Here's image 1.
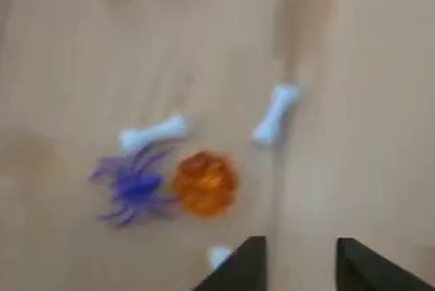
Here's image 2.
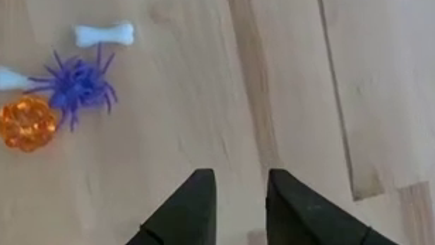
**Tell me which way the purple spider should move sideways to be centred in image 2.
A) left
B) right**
B

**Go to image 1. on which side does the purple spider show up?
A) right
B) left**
B

